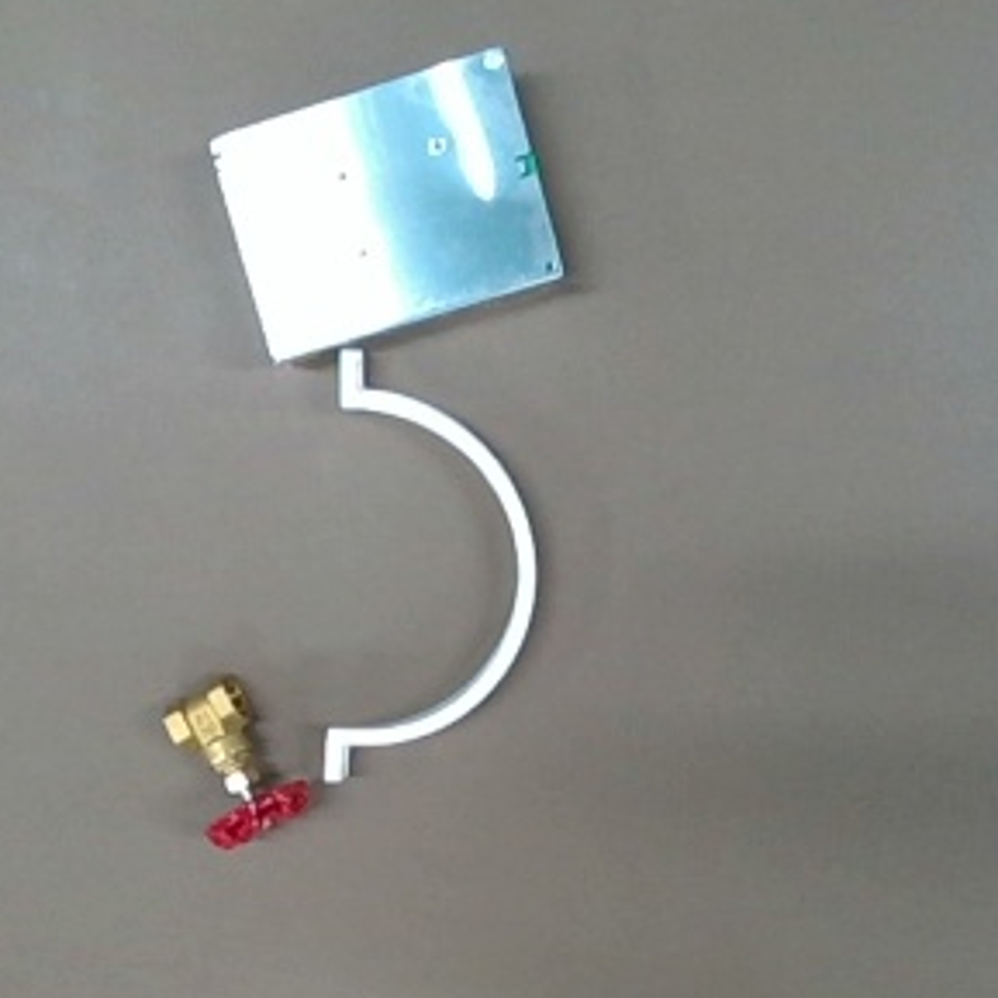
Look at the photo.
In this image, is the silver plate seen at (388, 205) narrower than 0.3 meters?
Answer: yes
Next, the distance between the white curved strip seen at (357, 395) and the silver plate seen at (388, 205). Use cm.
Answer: 8.3 centimeters
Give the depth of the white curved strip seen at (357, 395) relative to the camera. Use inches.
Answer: 23.6 inches
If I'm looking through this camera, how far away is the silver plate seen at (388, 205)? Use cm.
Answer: 56.9 centimeters
